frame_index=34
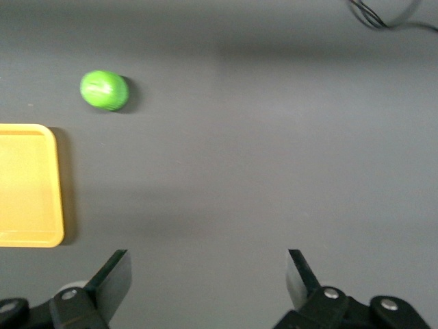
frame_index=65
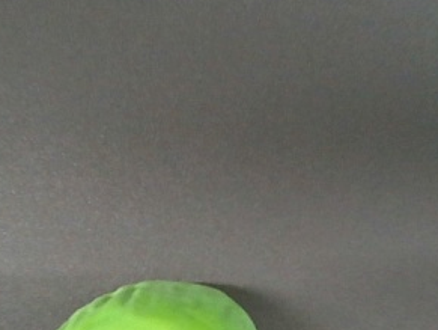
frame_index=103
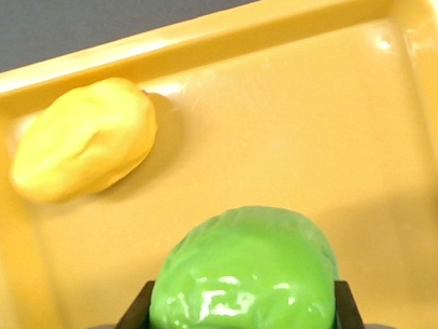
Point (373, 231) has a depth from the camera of 282 millimeters.
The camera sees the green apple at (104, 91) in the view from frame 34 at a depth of 476 millimeters.
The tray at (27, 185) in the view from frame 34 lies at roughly 579 millimeters from the camera.
